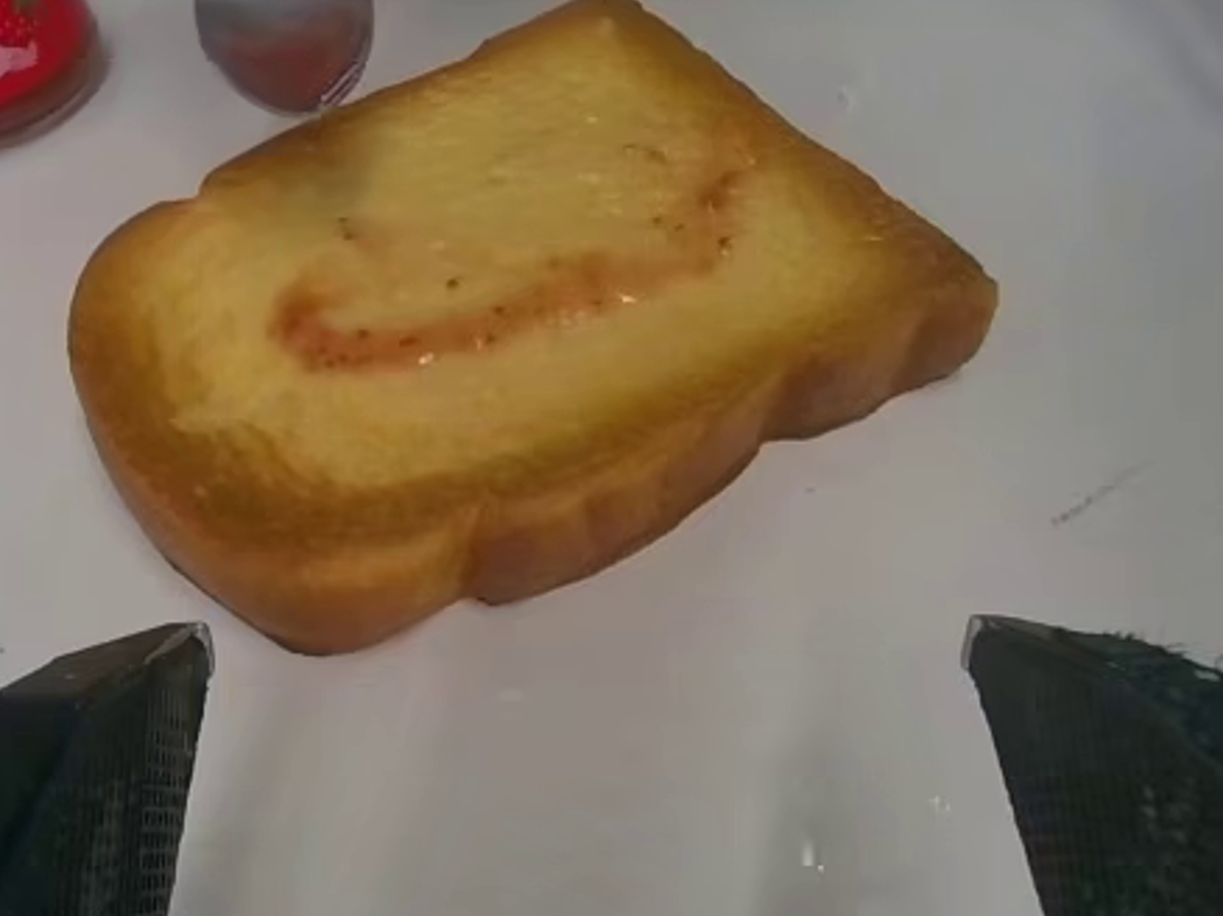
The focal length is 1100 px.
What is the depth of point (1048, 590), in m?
0.168
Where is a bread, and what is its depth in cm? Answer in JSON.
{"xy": [459, 336], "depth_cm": 17.5}
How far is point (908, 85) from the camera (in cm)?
23.8
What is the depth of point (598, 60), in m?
0.213
